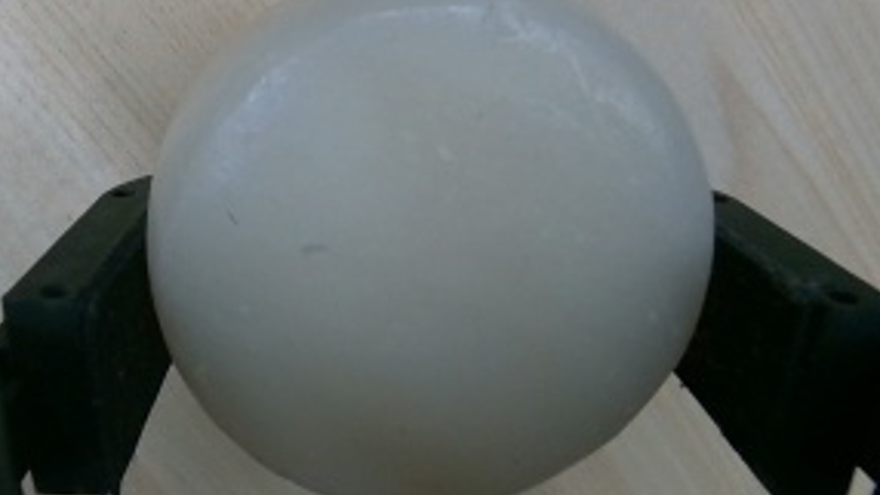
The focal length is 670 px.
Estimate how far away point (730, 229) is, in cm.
8.2
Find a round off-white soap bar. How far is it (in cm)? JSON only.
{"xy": [429, 235], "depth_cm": 7.1}
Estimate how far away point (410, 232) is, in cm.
7.1
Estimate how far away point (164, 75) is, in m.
0.128
